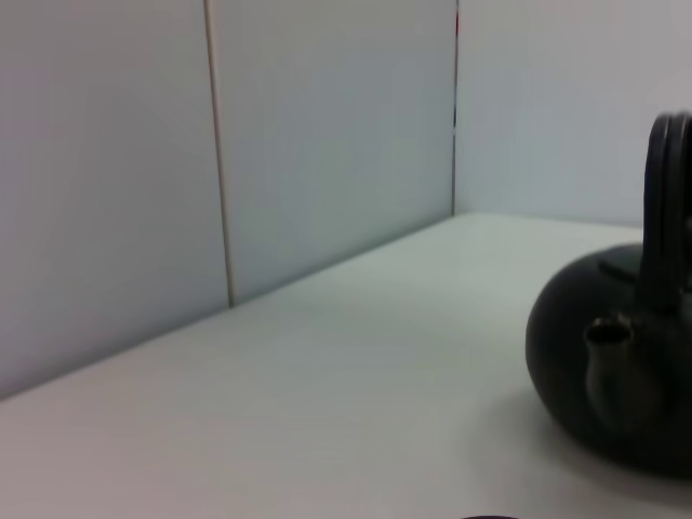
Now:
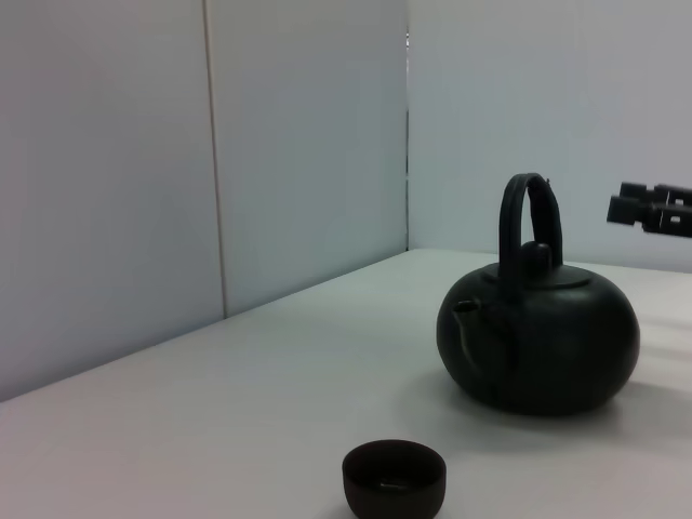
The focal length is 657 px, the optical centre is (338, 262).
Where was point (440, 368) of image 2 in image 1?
[524, 390]
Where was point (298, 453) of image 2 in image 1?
out of view
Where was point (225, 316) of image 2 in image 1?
[231, 303]
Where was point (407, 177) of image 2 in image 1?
[454, 127]
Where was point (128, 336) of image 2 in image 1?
[98, 338]
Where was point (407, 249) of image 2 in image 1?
[453, 213]
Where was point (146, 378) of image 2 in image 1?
[115, 402]
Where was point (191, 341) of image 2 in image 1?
[184, 341]
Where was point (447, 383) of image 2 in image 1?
[536, 417]
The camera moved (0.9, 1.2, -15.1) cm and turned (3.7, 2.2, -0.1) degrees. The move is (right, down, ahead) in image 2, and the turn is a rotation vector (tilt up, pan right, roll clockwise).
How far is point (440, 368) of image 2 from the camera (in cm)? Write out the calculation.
In image 1: (524, 390)
Lens distortion: small
Corrected for the turn = (524, 390) rotated by (-3.7, -2.2, 0.1) degrees = (499, 433)
Disparity in y = 433 − 368 = 65 px
Pixels from centre = 433 − 262 = 171 px
Depth = (focal length × move down − pixels from centre × move ahead) / disparity = (657 × 1.2 − 171 × (-15.1)) / 65 = (788.4 − (-2582.1)) / 65 = 3370.5 / 65 = 51.9 cm
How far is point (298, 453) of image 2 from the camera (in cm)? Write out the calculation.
In image 1: out of view, so can't triangulate
Depth ≈ 39.7 cm
